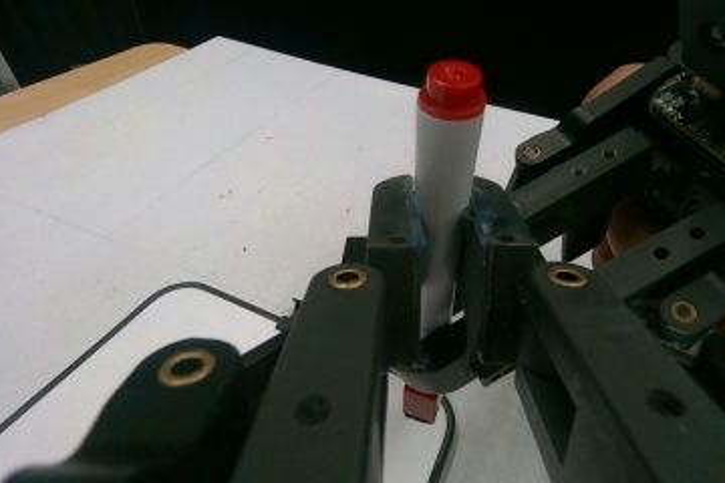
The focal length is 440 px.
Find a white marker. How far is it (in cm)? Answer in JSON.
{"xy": [454, 97], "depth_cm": 7.9}
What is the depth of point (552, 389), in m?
0.077
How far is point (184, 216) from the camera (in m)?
0.267
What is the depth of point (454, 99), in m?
0.080
